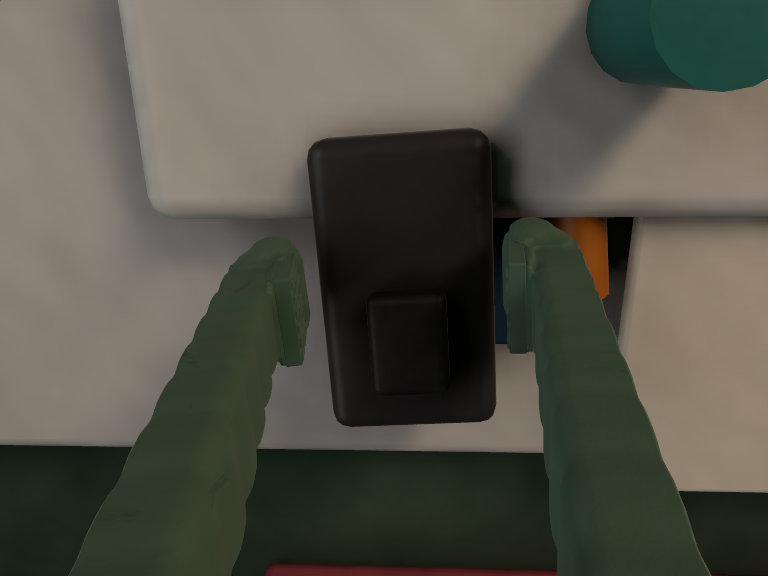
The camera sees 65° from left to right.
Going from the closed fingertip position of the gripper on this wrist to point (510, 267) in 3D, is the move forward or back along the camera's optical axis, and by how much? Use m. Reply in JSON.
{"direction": "back", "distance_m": 0.041}

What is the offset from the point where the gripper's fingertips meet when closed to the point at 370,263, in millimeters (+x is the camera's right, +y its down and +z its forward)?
(-13, -8, 16)

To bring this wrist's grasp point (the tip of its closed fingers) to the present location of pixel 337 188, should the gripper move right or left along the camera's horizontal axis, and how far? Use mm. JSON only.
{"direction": "left", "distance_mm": 26}

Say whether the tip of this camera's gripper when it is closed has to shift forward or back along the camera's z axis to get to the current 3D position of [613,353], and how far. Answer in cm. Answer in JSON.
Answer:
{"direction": "back", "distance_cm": 9.8}

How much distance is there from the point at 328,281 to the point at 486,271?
0.066 metres

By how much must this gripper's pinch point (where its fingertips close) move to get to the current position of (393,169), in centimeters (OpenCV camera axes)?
(-0.4, -4.4, 0.4)

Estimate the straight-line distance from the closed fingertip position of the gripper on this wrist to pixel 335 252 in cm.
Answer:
3.4

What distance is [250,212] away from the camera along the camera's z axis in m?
0.265

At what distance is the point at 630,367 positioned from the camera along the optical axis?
0.964 ft

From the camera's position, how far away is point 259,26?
236 millimetres

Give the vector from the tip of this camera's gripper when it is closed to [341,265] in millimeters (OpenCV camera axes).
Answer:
(-25, -7, 17)

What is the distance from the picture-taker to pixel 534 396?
0.333m

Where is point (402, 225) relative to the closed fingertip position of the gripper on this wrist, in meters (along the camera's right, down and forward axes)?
(0.000, -0.023, 0.011)

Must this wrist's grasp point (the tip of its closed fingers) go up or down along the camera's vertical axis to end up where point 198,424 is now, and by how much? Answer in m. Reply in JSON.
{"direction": "down", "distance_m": 0.030}

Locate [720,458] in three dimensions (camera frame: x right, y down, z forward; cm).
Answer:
(17.3, 8.8, 30.9)

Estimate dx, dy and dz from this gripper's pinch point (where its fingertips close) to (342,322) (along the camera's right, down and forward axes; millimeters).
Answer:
(-25, 17, 24)

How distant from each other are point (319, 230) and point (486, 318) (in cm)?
7.9

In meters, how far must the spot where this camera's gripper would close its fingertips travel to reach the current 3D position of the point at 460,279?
0.029

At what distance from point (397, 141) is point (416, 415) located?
0.119 m

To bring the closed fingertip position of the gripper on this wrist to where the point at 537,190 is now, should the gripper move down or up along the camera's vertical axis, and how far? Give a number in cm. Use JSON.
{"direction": "up", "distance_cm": 3.9}
